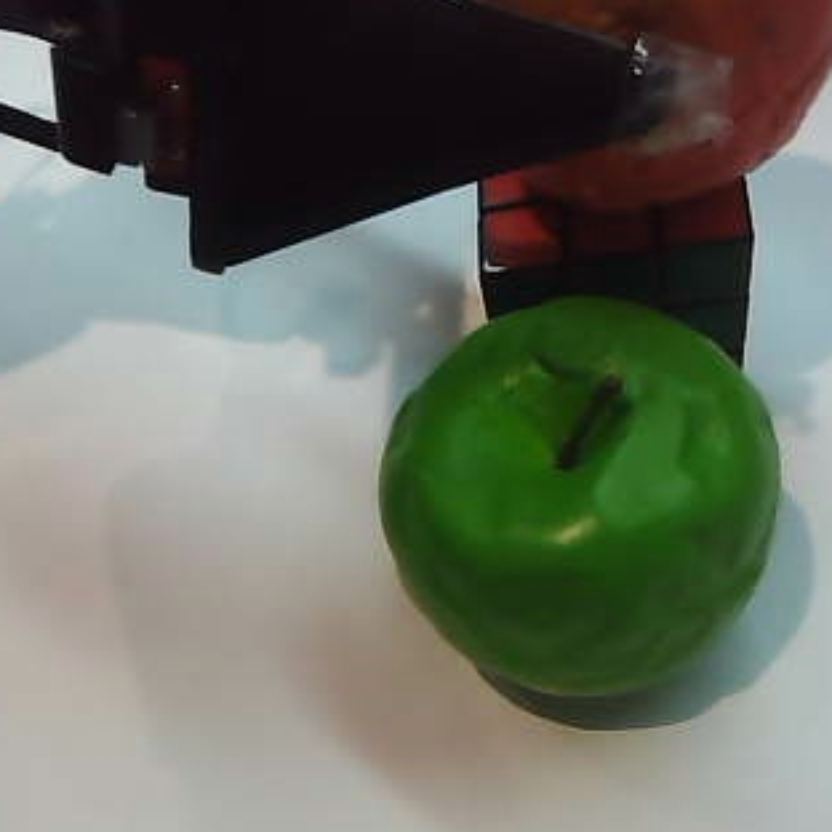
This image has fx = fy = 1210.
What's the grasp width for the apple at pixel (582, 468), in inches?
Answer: It's about 3.0 in across.
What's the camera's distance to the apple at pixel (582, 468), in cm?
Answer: 22.8 cm from the camera.
